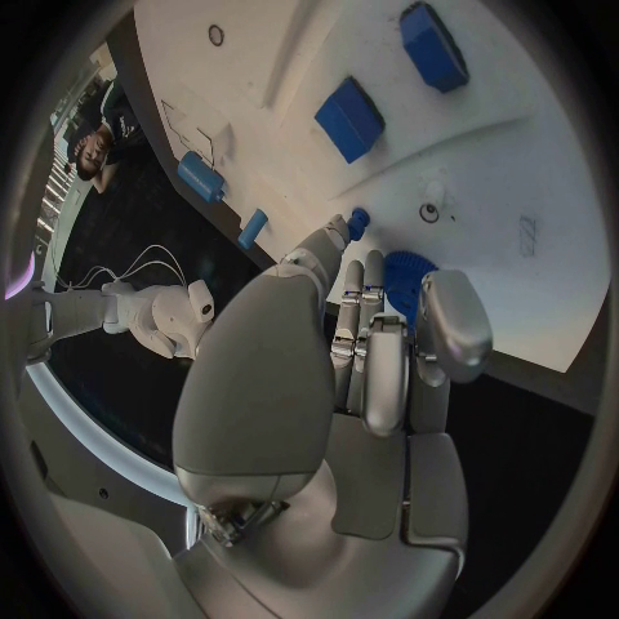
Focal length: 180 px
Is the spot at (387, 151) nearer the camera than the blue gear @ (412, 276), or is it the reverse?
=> spot at (387, 151)
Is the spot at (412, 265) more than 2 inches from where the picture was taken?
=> yes
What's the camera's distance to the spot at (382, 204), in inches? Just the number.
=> 3.8
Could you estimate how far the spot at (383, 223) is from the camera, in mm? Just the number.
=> 106
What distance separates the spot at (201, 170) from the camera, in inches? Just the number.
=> 6.5
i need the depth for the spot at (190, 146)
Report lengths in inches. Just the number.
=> 5.2
